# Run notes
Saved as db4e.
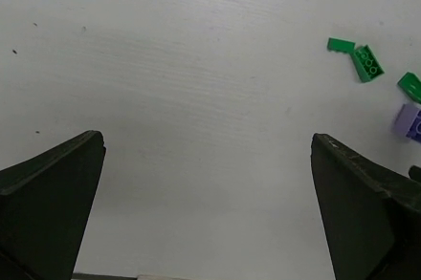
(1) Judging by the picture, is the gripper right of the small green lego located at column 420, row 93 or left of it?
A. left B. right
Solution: A.
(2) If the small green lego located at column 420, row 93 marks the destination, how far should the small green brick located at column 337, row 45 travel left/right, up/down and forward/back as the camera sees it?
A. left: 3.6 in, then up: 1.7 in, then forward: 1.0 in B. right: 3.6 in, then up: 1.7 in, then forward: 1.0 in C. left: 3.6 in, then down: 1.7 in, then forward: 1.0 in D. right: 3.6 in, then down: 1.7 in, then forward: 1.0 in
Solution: D.
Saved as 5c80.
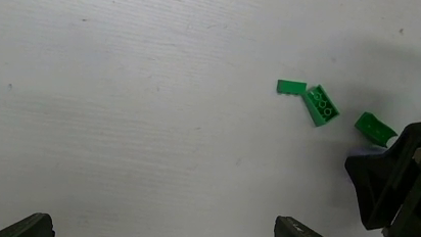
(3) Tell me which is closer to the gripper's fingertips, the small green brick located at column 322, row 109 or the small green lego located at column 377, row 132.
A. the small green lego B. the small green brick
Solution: B.
